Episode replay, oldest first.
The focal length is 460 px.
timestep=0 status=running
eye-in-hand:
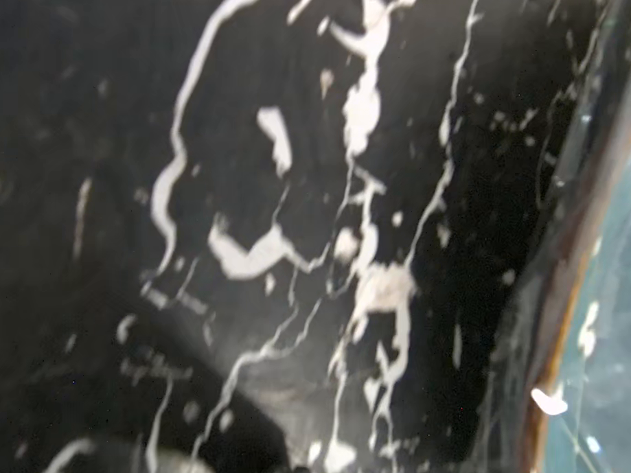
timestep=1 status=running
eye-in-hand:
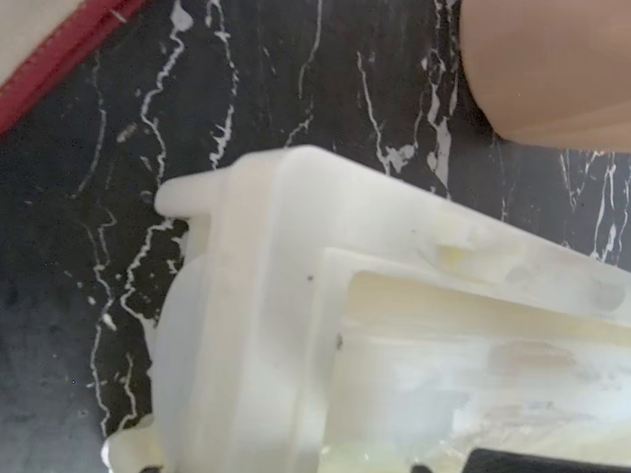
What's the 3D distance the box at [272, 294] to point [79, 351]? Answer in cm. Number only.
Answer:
8.4
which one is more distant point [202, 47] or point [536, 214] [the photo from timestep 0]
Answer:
point [536, 214]
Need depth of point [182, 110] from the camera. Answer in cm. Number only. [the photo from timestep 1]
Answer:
14.8
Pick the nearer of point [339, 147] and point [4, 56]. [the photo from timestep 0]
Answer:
point [4, 56]
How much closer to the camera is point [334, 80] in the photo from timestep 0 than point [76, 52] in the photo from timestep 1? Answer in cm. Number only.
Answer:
3.5
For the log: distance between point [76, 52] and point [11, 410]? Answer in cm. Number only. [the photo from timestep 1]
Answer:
9.4
